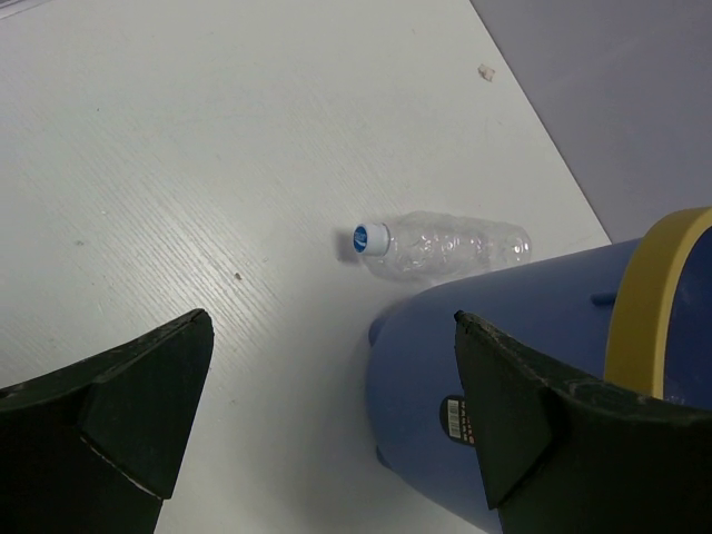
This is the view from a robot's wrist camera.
nearer to lens (point (x=135, y=330) / point (x=361, y=154)) = point (x=135, y=330)
less depth (point (x=413, y=496) vs point (x=495, y=350)) = point (x=495, y=350)
point (x=209, y=346)-to-point (x=87, y=194) depth gap (meters) = 0.176
range point (x=414, y=339) to point (x=87, y=194) (meters) = 0.273
depth of point (x=414, y=339) (meters) = 0.349
